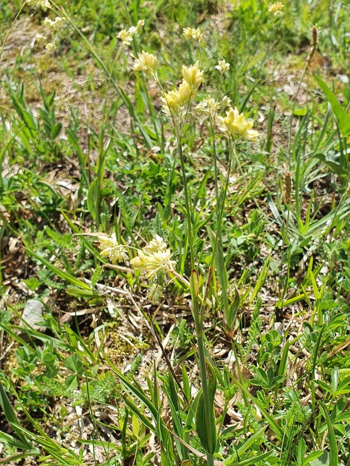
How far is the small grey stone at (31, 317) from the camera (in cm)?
42.7
